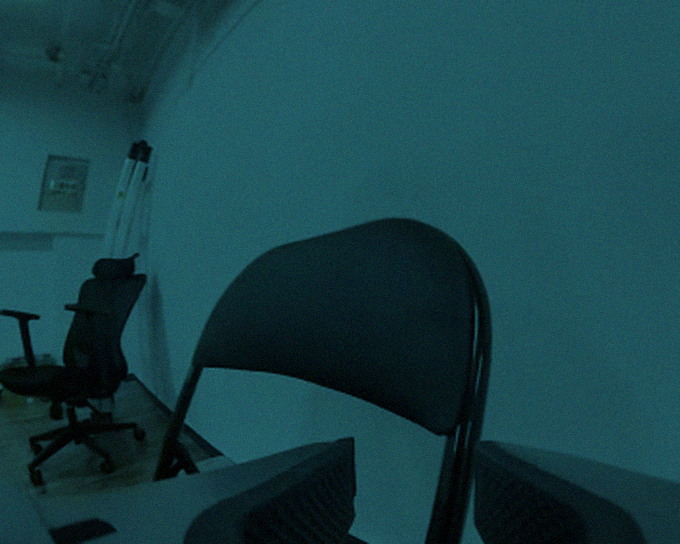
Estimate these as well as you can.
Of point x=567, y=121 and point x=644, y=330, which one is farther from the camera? point x=567, y=121
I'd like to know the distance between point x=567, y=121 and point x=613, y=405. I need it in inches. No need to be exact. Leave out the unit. 16
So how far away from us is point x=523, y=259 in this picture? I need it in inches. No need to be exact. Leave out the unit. 14
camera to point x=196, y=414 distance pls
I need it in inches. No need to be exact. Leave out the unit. 51
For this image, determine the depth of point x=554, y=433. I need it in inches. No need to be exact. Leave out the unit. 12
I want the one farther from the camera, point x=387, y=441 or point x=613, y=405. point x=387, y=441
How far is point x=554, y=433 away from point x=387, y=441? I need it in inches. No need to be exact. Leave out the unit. 12
